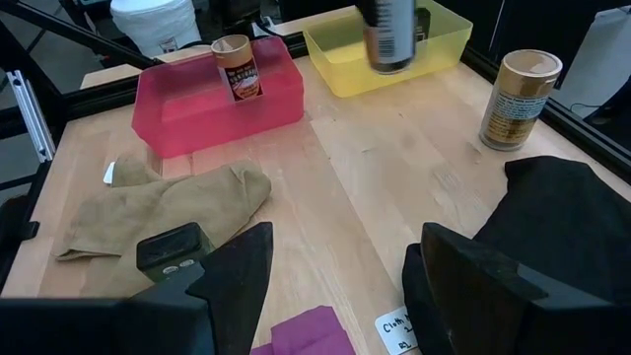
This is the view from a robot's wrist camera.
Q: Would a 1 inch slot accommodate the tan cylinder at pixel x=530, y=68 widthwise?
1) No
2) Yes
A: 1
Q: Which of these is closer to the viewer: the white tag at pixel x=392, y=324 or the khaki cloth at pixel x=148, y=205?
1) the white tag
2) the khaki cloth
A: 1
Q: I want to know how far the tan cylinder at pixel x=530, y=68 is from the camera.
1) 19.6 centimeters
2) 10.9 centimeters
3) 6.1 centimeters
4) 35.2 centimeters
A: 4
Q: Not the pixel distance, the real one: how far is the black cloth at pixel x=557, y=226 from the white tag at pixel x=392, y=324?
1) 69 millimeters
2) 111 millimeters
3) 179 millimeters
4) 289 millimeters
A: 3
